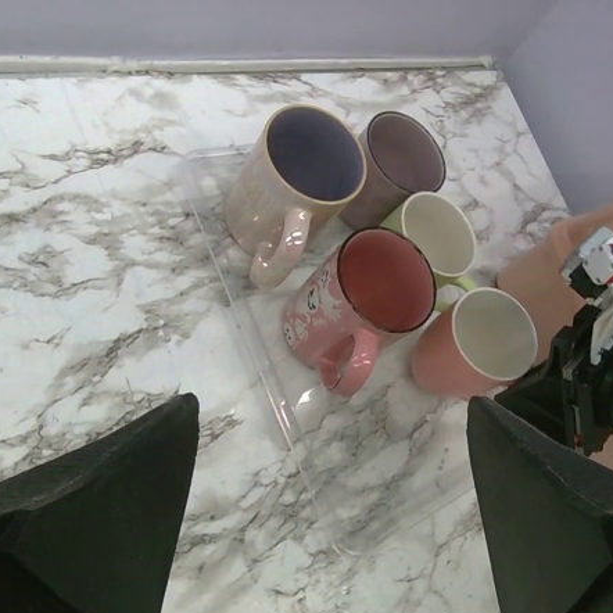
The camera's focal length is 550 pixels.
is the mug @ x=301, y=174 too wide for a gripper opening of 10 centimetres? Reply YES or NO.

NO.

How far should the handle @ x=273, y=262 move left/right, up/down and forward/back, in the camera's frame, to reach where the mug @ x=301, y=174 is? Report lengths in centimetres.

Right: 1.8 centimetres, then up: 7.6 centimetres, then forward: 2.9 centimetres.

